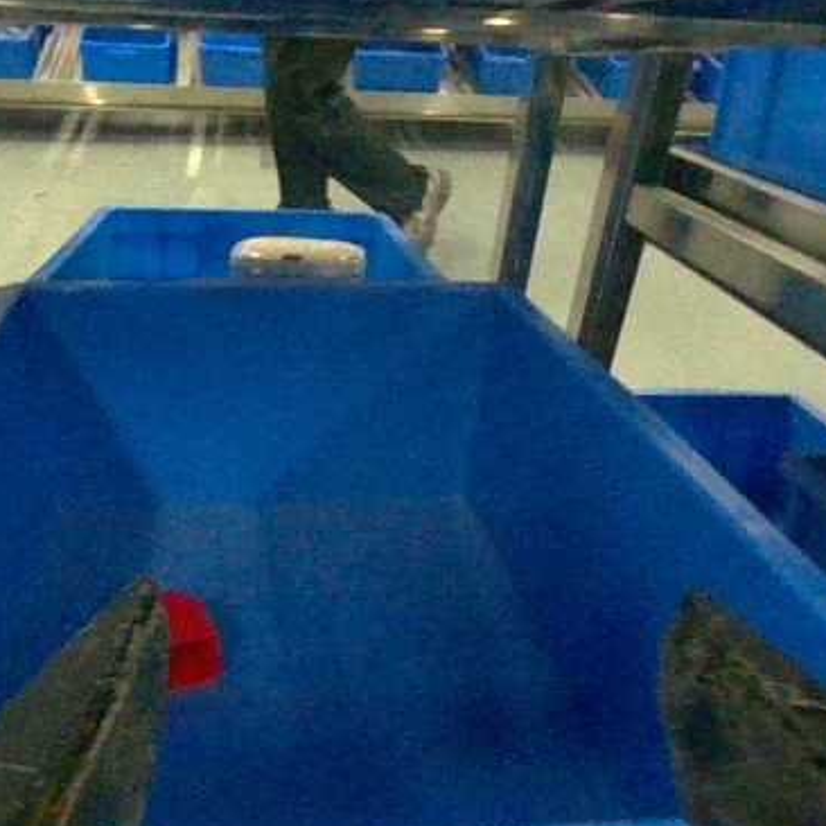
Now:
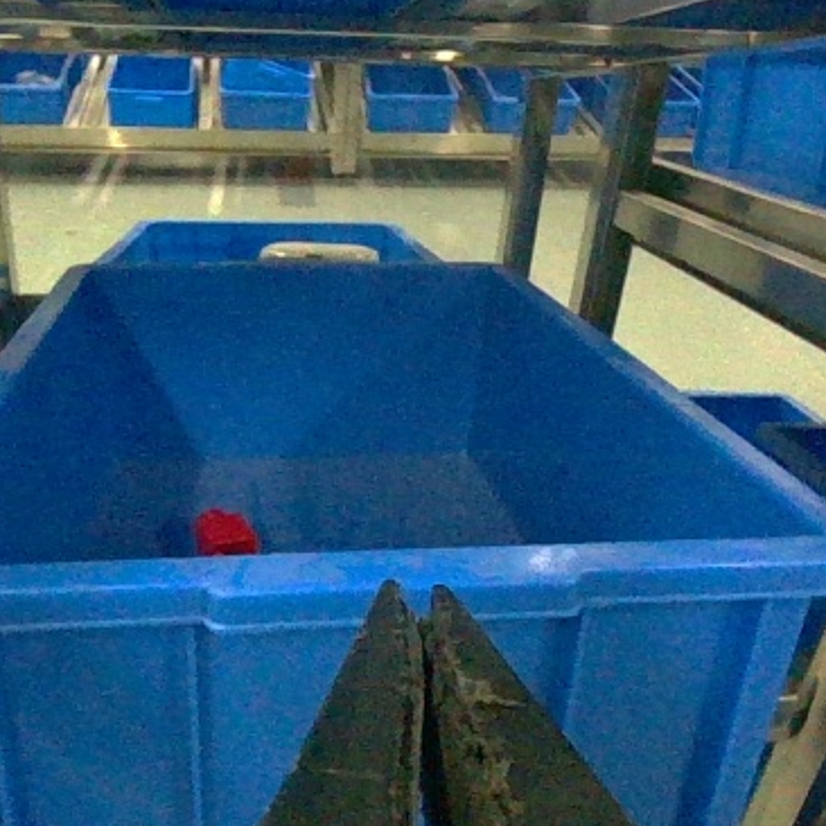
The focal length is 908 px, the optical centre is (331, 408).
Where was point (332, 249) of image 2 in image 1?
[314, 247]
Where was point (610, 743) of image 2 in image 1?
out of view
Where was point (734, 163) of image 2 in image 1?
[762, 151]
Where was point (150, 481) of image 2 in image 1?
[97, 537]
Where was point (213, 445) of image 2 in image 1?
[172, 489]
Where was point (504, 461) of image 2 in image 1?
[508, 520]
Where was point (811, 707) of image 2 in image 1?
out of view
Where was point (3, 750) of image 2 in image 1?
out of view
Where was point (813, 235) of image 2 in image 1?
out of view
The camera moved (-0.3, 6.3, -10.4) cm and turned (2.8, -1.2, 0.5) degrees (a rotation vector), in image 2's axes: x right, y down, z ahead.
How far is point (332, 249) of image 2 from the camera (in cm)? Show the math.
Same point in image 1: (314, 247)
Lens distortion: small
Without the rotation = (314, 247) rotated by (-2.8, 1.2, -0.5) degrees = (332, 293)
Shift in y = 293 - 249 = 44 px
Pixels from centre = 293 - 408 = -115 px
Depth = (focal length · move down - pixels from centre · move ahead) / shift = (908 · 6.3 - (-115) · (-10.4)) / 44 = (5720.4 - 1196) / 44 = 4524.4 / 44 = 102.8 cm
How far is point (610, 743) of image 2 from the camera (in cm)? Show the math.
Same point in image 1: out of view, so can't triangulate
Depth ≈ 34.2 cm
